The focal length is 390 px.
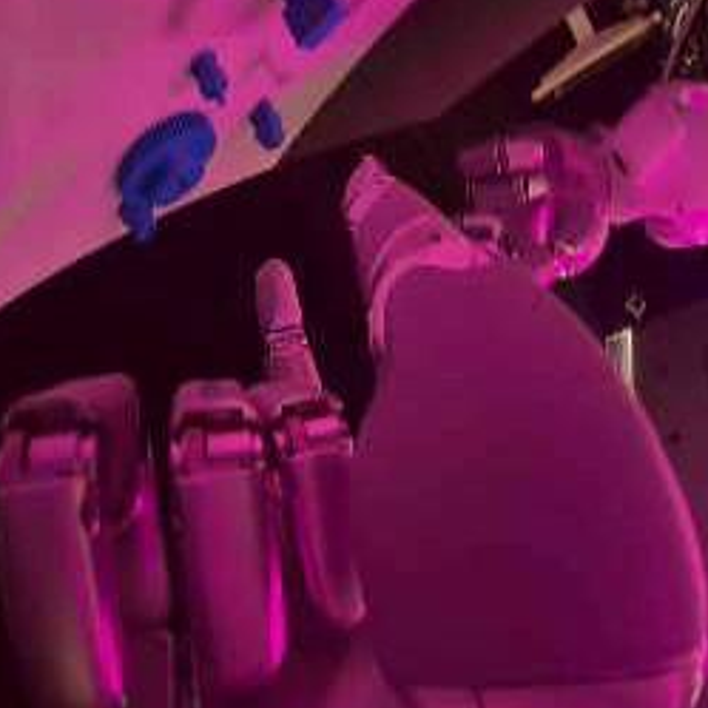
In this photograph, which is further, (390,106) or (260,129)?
(390,106)

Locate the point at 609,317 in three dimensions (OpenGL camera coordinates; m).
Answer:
(1.911, 0.217, -2.464)

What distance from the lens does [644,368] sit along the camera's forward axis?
202.1 centimetres

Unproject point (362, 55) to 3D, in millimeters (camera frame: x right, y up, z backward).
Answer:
(4, 177, -251)

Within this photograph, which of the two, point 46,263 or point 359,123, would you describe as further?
point 359,123

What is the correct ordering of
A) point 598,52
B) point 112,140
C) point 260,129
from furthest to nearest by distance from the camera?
point 598,52
point 260,129
point 112,140

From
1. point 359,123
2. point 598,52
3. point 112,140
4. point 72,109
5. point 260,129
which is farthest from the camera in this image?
point 598,52

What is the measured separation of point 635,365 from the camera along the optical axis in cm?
209.6

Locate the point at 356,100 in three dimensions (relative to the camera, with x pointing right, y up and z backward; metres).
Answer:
(0.000, 0.196, -0.339)

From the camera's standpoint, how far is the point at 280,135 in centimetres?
23.4

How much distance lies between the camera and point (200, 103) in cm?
18.0

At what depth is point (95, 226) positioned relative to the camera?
0.206 m

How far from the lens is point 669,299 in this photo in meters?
2.108

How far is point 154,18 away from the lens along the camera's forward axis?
106 mm

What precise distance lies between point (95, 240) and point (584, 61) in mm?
1568

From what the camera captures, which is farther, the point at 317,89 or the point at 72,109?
the point at 317,89

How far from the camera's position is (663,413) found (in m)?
1.725

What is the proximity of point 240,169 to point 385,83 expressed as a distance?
0.156m

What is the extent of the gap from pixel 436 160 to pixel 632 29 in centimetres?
82.8

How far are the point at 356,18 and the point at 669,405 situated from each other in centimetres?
239.5

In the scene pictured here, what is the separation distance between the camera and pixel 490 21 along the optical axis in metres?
0.316

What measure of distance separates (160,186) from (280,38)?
0.090 meters

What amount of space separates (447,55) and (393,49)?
0.125m
